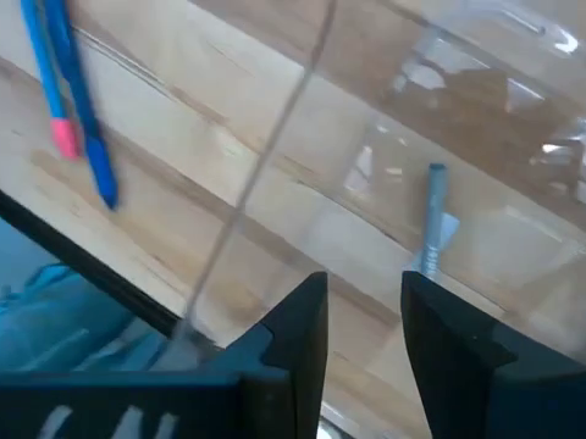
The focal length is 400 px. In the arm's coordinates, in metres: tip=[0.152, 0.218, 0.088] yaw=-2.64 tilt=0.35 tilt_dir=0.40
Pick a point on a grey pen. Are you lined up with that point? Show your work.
Grey pen: pixel (438, 171)
Where the gripper would land: (420, 199)
Offset right in the image ≈ 0.008 m
Offset up in the image ≈ 0.015 m
Image right, in the arm's axes = (cos(yaw), sin(yaw)) = (cos(-2.64), sin(-2.64)) = (-0.877, -0.481)
Image up, in the arm's axes = (-sin(yaw), cos(yaw)) = (0.481, -0.877)
Move = offset right · image right + offset up · image up = 0.008 · (-0.877, -0.481) + 0.015 · (0.481, -0.877) = (0.000, -0.017) m
New position = tip + move = (0.152, 0.218) + (0.000, -0.017) = (0.152, 0.201) m
Distance to move = √(0.000² + (-0.017)²) = 0.017 m
Lined up (within 0.02 m)? 0.017 < 0.02, so yes
